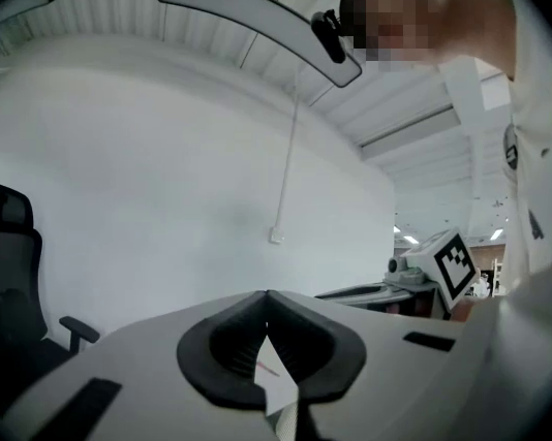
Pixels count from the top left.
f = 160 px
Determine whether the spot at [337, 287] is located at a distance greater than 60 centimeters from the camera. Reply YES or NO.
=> YES.
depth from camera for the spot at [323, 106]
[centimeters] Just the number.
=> 123
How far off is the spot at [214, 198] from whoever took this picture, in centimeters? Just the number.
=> 80
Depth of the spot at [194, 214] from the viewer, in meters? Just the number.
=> 0.74
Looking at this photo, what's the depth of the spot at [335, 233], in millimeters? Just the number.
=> 1243
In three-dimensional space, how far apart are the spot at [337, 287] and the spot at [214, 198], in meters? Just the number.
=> 1.16
